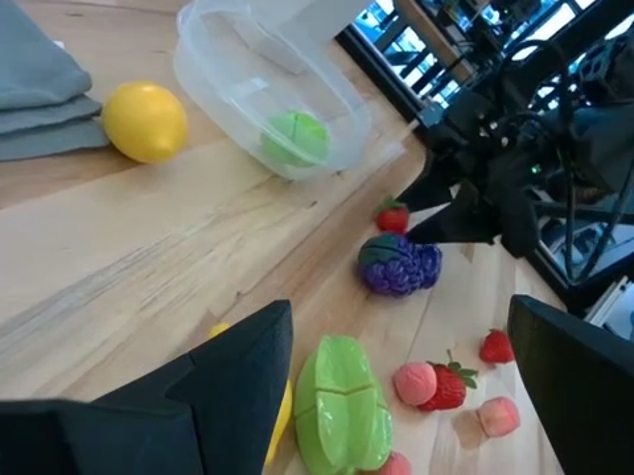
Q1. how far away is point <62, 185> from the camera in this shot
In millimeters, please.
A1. 226

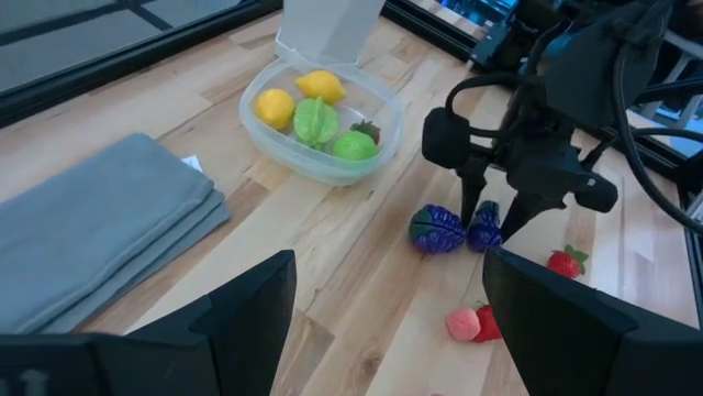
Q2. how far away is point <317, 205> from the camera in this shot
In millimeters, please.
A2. 376

